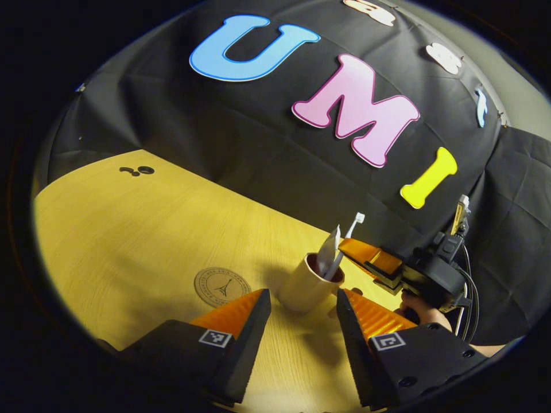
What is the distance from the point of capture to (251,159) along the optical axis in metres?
0.533

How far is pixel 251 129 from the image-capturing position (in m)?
0.474

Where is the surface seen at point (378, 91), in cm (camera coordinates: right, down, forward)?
(28.4, -40.3, 38.5)

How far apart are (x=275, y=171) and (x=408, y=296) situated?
49.6cm

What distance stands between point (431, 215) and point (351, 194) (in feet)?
1.438

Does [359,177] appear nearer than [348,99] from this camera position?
No

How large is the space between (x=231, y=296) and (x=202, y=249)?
112mm

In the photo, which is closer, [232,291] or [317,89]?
[232,291]

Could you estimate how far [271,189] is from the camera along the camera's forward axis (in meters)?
0.591

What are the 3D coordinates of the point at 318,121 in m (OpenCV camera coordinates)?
(0.108, -0.271, 0.451)

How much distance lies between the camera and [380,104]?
410 mm

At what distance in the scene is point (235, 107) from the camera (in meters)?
0.431

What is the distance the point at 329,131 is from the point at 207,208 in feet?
1.329

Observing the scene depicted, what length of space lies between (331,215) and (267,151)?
0.337 metres

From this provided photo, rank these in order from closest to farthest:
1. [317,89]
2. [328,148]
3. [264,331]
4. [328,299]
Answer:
[264,331]
[328,299]
[317,89]
[328,148]

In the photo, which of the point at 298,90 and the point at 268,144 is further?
the point at 268,144

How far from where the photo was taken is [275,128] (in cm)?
47.0

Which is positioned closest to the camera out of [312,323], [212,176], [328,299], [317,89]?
[312,323]

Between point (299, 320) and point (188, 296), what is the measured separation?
0.589 feet

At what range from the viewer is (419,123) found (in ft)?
1.385

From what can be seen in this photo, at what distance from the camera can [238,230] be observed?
425 mm

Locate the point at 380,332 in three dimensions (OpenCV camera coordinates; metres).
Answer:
(0.054, 0.080, 0.066)

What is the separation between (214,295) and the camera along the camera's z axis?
0.230 metres
